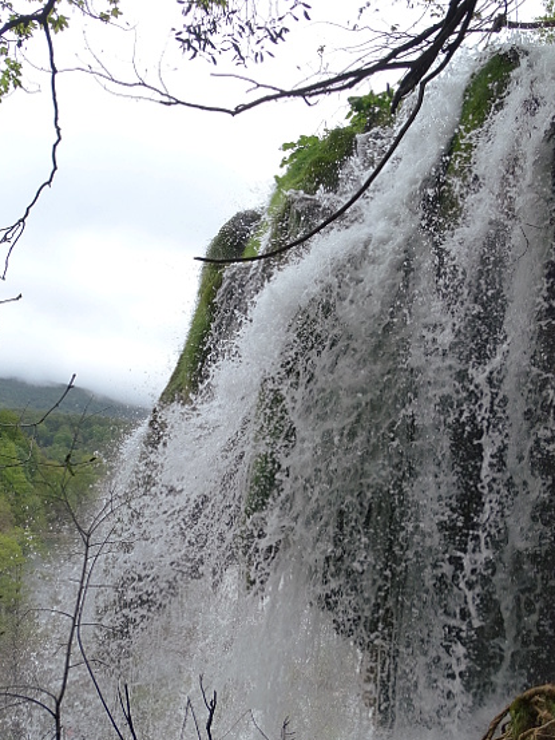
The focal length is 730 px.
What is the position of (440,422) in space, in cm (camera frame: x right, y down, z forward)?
(151, 49, 677)

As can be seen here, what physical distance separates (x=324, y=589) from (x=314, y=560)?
29cm

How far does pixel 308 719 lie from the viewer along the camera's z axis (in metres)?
6.47

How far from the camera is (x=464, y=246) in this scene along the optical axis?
7.10m

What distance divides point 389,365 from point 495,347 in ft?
3.20

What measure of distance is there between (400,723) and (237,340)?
4.22 m

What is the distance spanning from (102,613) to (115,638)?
16.8 inches

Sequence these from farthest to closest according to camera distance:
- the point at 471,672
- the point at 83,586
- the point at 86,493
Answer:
the point at 86,493 > the point at 471,672 > the point at 83,586

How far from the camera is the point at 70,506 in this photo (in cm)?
341

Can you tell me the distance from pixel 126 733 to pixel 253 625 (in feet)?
5.76

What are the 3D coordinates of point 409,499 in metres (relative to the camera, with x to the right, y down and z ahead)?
(1.22, 1.21, 6.69)

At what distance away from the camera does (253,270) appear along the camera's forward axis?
9135 millimetres

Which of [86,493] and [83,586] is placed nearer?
[83,586]

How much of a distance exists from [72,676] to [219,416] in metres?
3.41

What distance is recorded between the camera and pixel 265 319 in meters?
7.48

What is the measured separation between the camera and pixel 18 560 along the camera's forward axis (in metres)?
13.3

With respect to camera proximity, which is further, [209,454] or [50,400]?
[209,454]

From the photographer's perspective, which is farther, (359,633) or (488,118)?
(488,118)

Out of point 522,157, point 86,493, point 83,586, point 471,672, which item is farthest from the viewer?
point 86,493

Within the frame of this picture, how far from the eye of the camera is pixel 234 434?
298 inches

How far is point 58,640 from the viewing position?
27.8ft

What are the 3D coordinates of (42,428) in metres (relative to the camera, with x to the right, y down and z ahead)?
(-1.30, 0.33, 4.01)

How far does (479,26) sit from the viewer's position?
5668 millimetres
